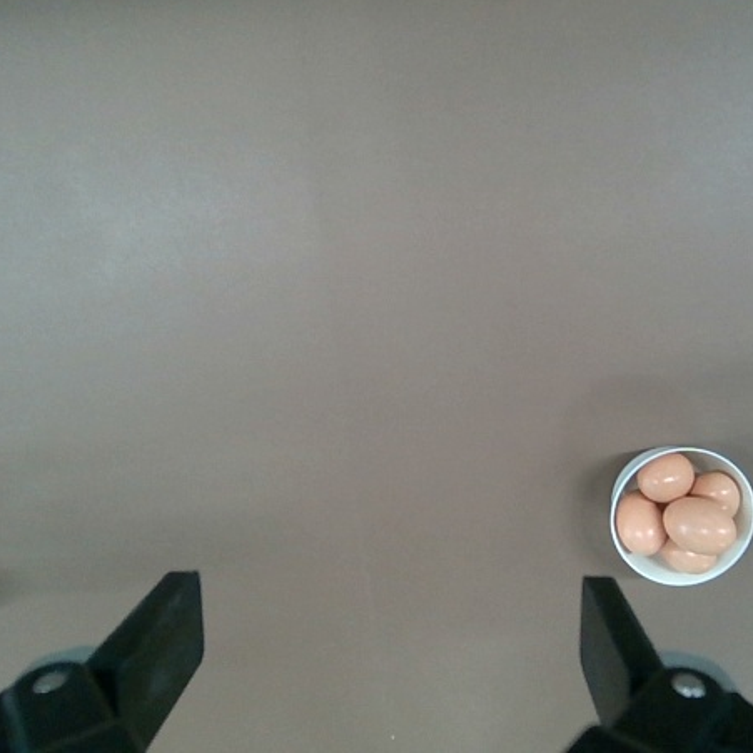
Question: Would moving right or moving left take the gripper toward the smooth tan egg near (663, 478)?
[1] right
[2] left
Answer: [1]

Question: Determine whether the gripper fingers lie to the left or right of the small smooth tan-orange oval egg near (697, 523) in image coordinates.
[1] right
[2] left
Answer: [2]

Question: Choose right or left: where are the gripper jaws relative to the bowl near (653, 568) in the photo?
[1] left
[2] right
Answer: [1]

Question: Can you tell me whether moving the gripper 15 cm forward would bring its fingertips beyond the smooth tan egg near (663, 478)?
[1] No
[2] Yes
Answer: [1]

